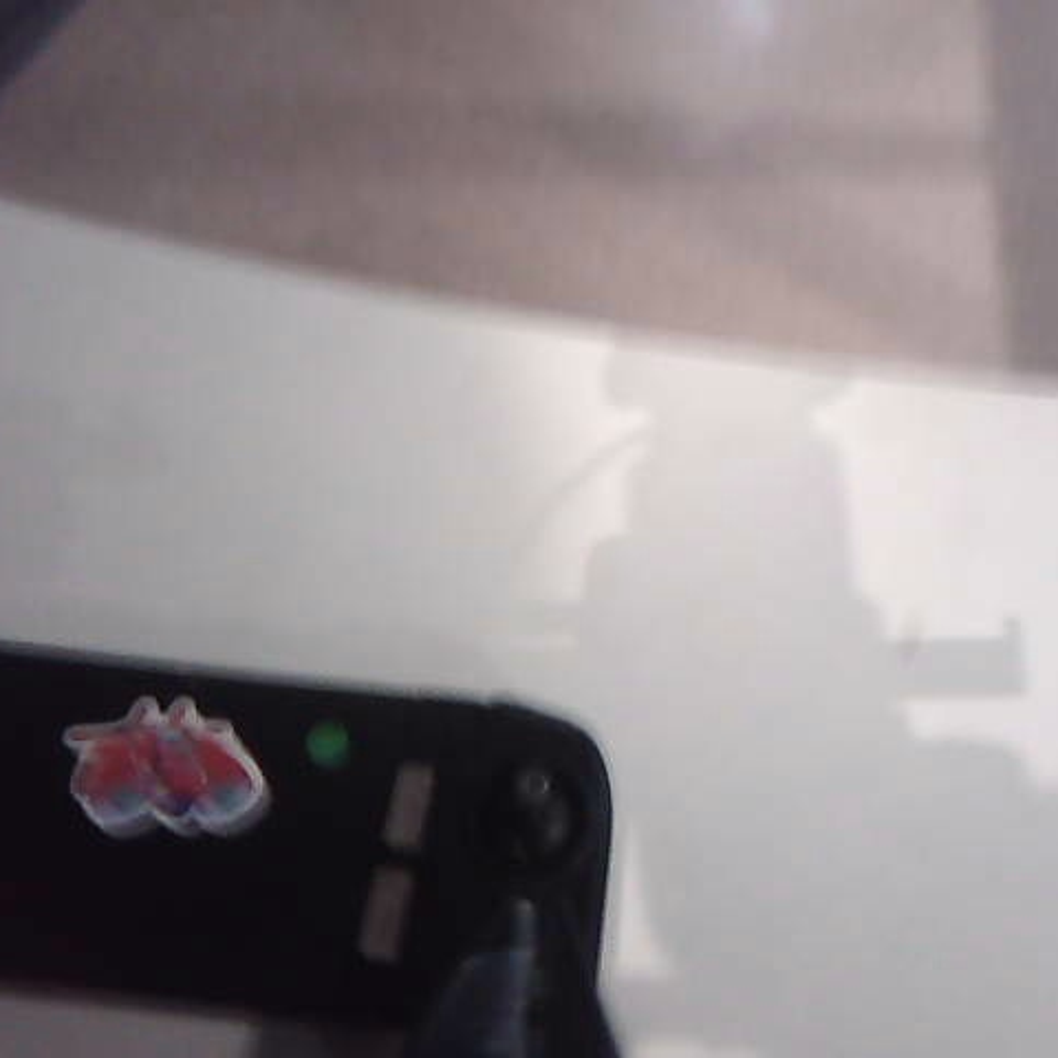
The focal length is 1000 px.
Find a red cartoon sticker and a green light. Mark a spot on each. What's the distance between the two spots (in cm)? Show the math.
Red cartoon sticker: at (170, 770), depth ≈ 25.1 cm
Green light: at (329, 739), depth ≈ 25.9 cm
Difference across the image ≈ 3.7 cm
Depth difference = 25.9 − 25.1 = 0.8 cm
Total distance = √(difference across the image² + depth difference²) = √(3.7² + 0.8²) = 3.8 cm
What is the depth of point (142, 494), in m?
0.329
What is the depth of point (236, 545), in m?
0.321
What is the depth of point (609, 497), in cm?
34.4
